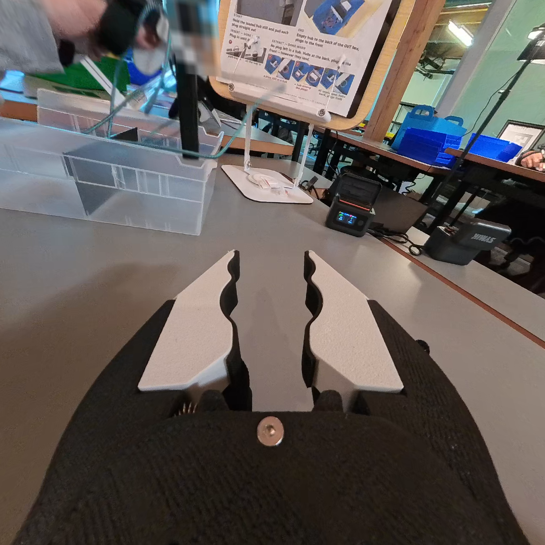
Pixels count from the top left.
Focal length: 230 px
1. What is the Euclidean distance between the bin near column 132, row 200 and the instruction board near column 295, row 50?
About 15.9 inches
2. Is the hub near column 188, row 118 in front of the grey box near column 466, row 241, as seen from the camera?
Yes
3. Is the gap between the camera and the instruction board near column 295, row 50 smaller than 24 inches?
Yes
